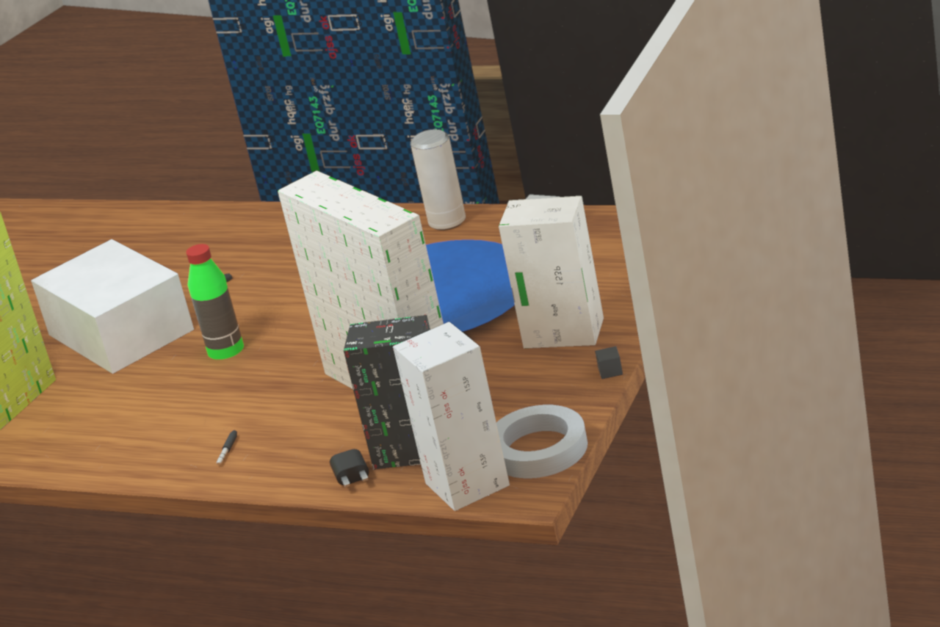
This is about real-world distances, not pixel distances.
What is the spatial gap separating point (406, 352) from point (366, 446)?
23.9 cm

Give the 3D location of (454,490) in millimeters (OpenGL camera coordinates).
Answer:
(-18, -197, -2456)

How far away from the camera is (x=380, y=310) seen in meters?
2.578

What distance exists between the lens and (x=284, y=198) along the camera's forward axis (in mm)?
2644

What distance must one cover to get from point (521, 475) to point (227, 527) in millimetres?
1411

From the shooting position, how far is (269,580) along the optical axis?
3.655m

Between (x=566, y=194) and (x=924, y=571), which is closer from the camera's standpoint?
(x=924, y=571)

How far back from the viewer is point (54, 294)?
9.566 ft

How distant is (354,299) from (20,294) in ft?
1.578

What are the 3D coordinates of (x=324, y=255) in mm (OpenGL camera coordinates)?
(-173, 70, -2627)

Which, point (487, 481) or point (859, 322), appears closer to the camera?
point (487, 481)

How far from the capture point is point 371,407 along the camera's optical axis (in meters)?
2.526

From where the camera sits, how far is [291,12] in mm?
4166

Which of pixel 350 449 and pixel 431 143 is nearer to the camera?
pixel 350 449

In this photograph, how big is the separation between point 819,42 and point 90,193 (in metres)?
2.675

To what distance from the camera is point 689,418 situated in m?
2.320

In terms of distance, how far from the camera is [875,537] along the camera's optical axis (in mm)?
3150
